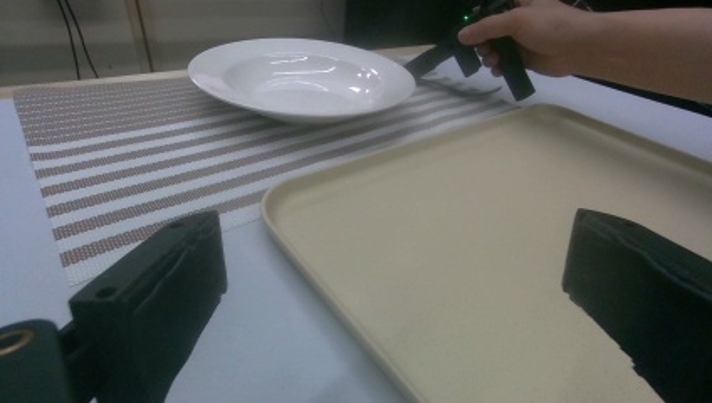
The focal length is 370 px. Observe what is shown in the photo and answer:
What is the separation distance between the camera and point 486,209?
0.841 ft

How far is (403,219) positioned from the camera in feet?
0.78

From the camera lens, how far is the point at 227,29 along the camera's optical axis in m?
1.48

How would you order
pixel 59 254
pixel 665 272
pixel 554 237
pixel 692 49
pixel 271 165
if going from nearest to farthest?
pixel 665 272, pixel 59 254, pixel 554 237, pixel 271 165, pixel 692 49

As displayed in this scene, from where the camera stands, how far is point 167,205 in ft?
0.75

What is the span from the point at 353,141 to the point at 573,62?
233 mm

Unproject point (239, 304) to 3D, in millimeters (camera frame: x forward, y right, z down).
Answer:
(177, -57, 50)

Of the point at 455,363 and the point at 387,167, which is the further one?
the point at 387,167

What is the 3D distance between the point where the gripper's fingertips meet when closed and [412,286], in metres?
0.09

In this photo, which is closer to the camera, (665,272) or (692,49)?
(665,272)

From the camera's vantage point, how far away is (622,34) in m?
0.32

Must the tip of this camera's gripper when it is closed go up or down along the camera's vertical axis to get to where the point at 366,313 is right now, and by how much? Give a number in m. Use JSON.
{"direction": "down", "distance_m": 0.046}

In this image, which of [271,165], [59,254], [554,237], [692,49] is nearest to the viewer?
[59,254]

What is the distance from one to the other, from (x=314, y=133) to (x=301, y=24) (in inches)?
61.61

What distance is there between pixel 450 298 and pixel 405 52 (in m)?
0.54

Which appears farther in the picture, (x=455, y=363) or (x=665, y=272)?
(x=455, y=363)

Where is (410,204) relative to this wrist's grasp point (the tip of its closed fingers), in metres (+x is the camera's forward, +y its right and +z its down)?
(0.138, 0.028, -0.006)

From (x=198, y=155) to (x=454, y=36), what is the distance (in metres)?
0.29

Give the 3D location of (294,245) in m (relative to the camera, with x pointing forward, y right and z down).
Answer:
(0.207, -0.035, 0.025)

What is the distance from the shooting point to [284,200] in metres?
0.24

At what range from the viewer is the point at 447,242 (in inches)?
8.82

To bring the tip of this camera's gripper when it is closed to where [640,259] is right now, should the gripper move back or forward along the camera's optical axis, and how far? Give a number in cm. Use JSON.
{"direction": "back", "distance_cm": 4.5}

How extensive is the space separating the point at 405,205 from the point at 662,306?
0.613 feet

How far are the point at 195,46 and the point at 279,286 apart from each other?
1.53 meters

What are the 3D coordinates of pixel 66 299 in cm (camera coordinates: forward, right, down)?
(16.8, -13.5, 4.5)

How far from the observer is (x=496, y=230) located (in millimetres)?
238

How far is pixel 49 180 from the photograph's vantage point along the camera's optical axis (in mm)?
235
